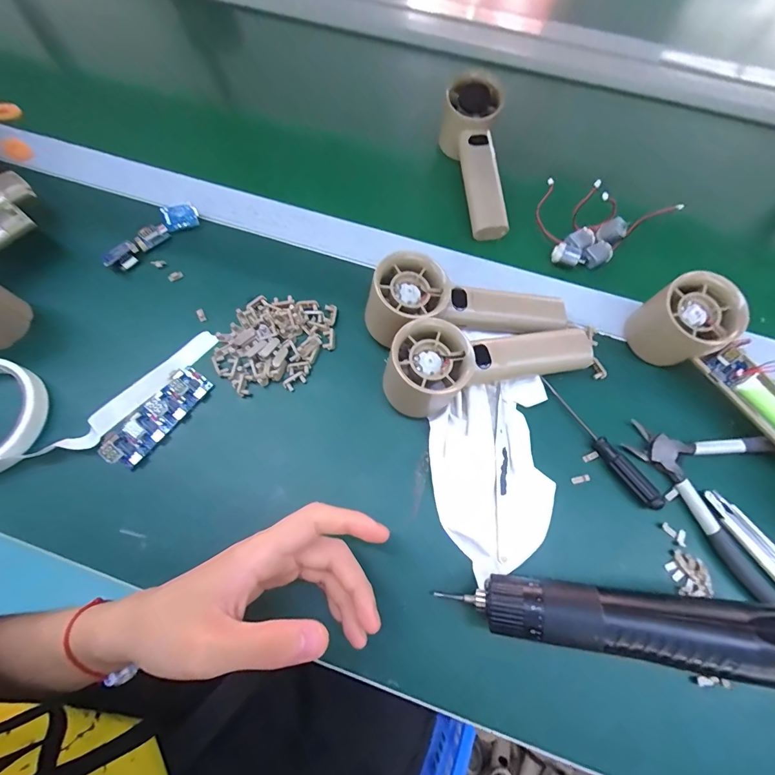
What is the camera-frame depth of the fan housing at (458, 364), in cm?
29.5
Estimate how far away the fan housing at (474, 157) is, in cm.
38.6
